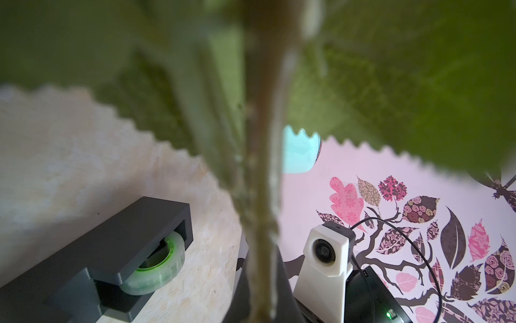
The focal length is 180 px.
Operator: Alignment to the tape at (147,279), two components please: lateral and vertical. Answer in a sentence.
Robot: The move is 8 centimetres left and 4 centimetres down.
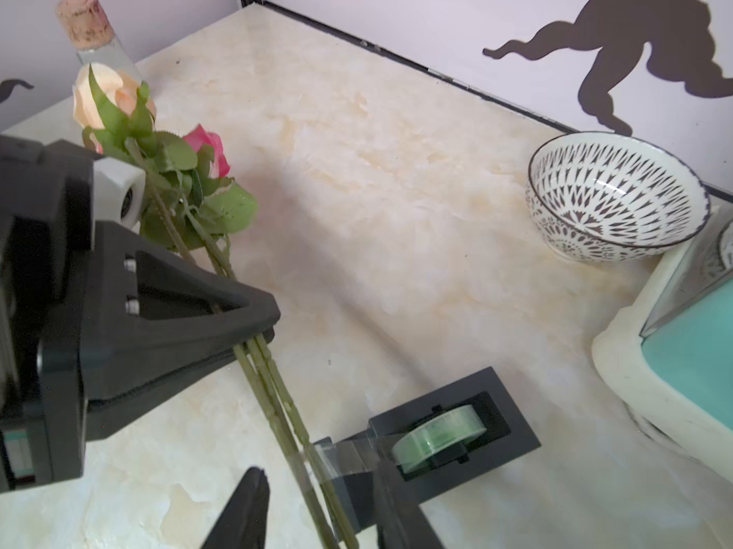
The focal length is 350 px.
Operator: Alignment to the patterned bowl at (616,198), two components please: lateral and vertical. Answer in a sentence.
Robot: The move is 25 centimetres right and 2 centimetres up.
